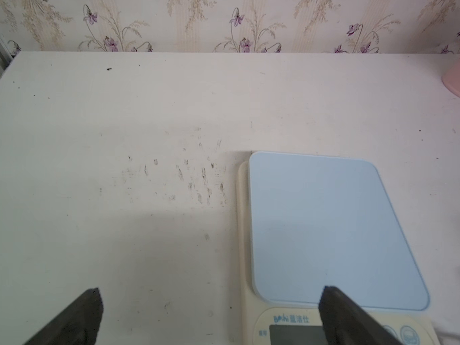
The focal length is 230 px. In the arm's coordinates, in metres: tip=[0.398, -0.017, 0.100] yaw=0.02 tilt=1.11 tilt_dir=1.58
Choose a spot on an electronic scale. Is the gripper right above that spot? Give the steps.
Electronic scale: pixel (309, 200)
Going straight down, the gripper lands at: (210, 323)
Error right in the image ≈ 0.086 m
Error up in the image ≈ 0.082 m
Image right, in the arm's axes = (cos(yaw), sin(yaw)) = (cos(0.02), sin(0.02)) = (1.000, 0.020)
Image up, in the arm's axes = (-sin(yaw), cos(yaw)) = (-0.020, 1.000)
Move = error right · image right + error up · image up = 0.086 · (1.000, 0.020) + 0.082 · (-0.020, 1.000) = (0.084, 0.084) m
Target = tip + move = (0.398, -0.017) + (0.084, 0.084) = (0.482, 0.067) m
Distance to move = √(0.084² + 0.084²) = 0.119 m
Lined up (within 0.02 m)? 0.119 ≥ 0.02, so no
